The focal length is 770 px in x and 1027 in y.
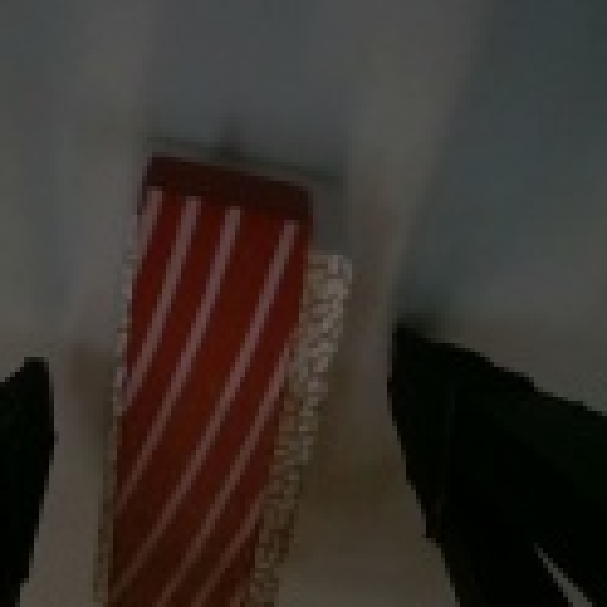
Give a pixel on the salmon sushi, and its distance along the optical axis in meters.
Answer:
[222, 403], 0.138 meters

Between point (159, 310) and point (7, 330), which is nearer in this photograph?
point (159, 310)

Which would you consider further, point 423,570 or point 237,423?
point 423,570

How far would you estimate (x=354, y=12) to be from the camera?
14.3 centimetres

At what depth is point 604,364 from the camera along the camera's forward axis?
17.3 centimetres

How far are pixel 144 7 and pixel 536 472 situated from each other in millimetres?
91

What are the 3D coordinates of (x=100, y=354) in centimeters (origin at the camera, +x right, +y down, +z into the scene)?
(-4.6, 0.9, 16.9)

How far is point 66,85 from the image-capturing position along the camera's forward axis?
146mm

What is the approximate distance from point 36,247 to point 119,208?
0.066 feet

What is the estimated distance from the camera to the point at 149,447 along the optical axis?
0.142m

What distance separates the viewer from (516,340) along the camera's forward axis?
0.560 feet

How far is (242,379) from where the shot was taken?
0.136 metres

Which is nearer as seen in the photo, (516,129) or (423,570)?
(516,129)

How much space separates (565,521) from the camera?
3.81 inches

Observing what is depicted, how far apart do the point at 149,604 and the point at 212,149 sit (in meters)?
0.071

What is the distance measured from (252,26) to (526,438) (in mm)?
75

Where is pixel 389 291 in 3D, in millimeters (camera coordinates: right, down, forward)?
(17, -2, 166)

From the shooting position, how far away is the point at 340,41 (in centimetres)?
14.5
